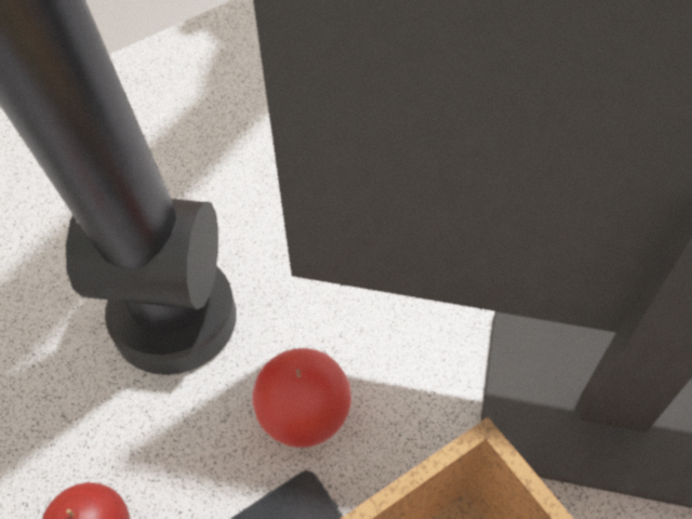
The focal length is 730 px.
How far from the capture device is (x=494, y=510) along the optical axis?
0.557 meters

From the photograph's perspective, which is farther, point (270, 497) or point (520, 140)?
point (270, 497)

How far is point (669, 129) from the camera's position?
1.277 feet

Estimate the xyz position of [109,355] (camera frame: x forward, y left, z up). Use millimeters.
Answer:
(679, 220, -89)

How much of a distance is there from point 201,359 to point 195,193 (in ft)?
0.702

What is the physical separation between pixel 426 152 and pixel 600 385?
25.7cm

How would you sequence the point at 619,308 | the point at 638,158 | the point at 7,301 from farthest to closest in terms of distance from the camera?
the point at 7,301
the point at 619,308
the point at 638,158

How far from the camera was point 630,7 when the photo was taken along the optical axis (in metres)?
0.338

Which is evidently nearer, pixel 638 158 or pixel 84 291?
pixel 638 158

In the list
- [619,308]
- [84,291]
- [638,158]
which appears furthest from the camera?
[84,291]

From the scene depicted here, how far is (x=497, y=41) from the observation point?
368mm

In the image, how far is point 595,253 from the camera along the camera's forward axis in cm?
48.4

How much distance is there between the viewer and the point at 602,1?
338mm

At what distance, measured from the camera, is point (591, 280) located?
0.508m

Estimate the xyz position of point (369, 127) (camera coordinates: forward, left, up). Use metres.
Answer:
(0.435, -0.014, 0.079)

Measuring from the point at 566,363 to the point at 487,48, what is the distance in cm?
36.9

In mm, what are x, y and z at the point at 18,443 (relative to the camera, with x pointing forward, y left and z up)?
(630, 283, -159)

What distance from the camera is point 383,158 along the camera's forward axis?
45.4cm

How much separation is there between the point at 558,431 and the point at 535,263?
0.188 meters

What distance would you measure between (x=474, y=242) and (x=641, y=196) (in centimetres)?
11.5

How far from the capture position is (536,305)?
547 millimetres

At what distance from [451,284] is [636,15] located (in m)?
0.254

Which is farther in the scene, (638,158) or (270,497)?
(270,497)
